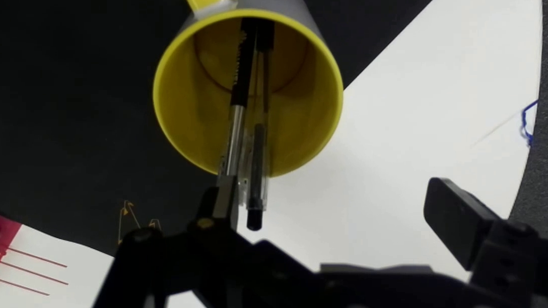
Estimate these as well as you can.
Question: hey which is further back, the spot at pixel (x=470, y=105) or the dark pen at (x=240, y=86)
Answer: The spot at pixel (x=470, y=105)

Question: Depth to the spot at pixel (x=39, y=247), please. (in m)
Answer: 0.369 m

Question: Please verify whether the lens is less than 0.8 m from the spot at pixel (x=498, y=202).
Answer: Yes

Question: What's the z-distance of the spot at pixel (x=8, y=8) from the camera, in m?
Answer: 0.228 m

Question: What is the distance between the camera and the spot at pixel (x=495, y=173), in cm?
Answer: 32.3 cm

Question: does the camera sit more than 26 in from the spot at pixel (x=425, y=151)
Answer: No

